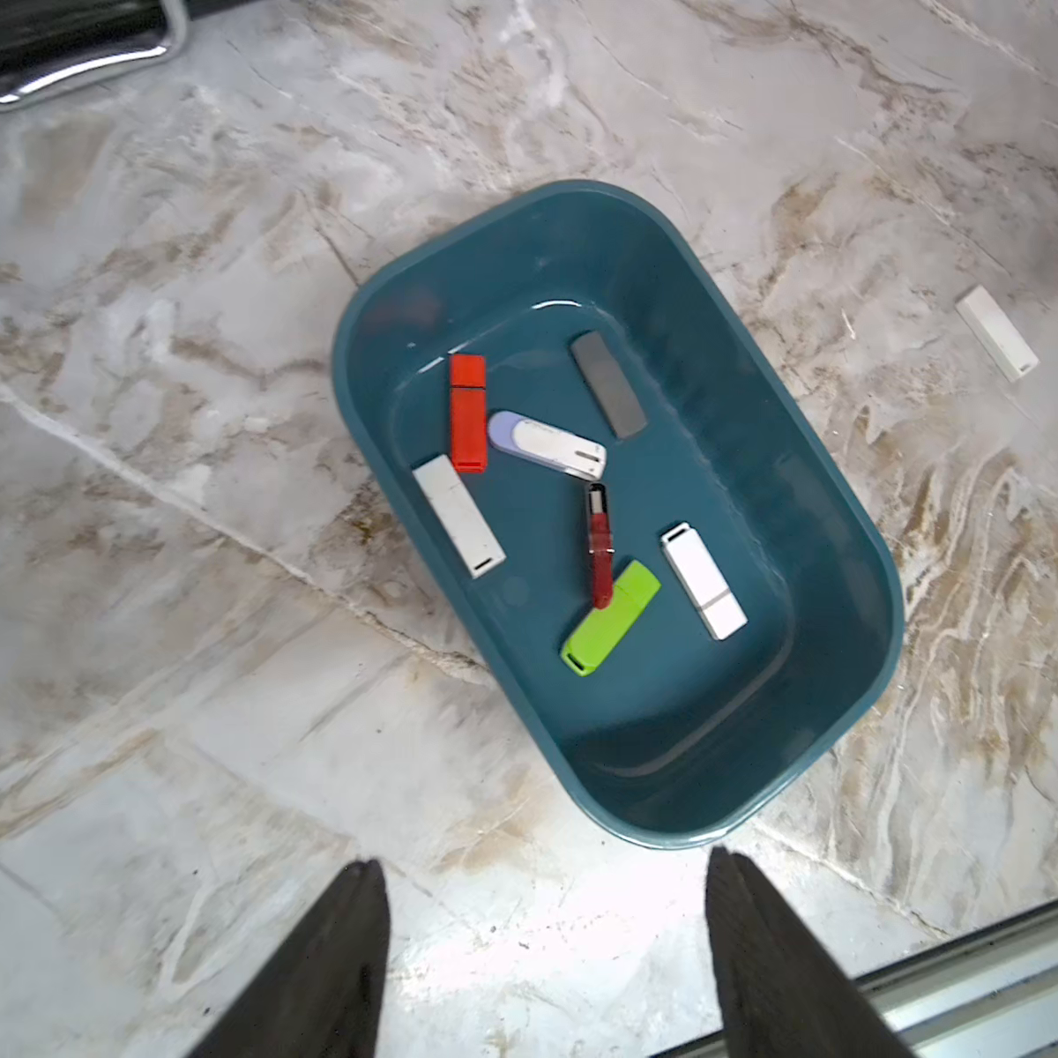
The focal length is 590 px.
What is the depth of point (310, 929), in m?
0.08
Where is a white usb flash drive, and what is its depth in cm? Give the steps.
Pixel: (680, 541)
Opposite edges: (672, 528), (732, 633)
Size in pixels = sqrt((732 - 672)^2 + (633 - 528)^2) = 121 px
Real size ≈ 5.6 cm
Distance from the camera = focal length * real size / size in pixels = 590 * 5.6 / 121 = 27.3 cm
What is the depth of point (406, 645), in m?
0.27
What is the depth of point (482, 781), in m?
0.27
